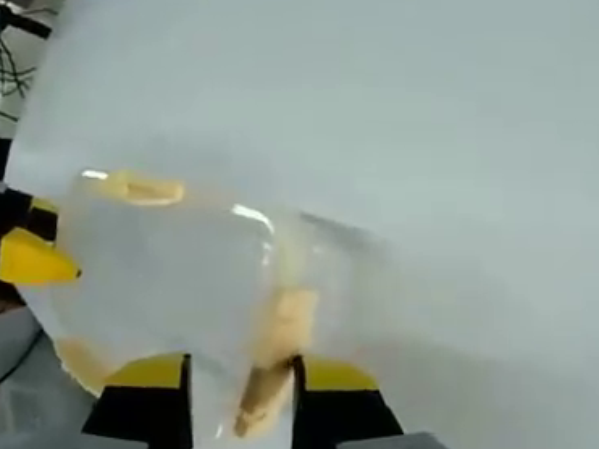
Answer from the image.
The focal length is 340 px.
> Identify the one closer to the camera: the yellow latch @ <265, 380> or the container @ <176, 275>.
The yellow latch.
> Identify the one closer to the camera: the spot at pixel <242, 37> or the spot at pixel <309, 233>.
The spot at pixel <309, 233>.
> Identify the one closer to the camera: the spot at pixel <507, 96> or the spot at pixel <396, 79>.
The spot at pixel <507, 96>.
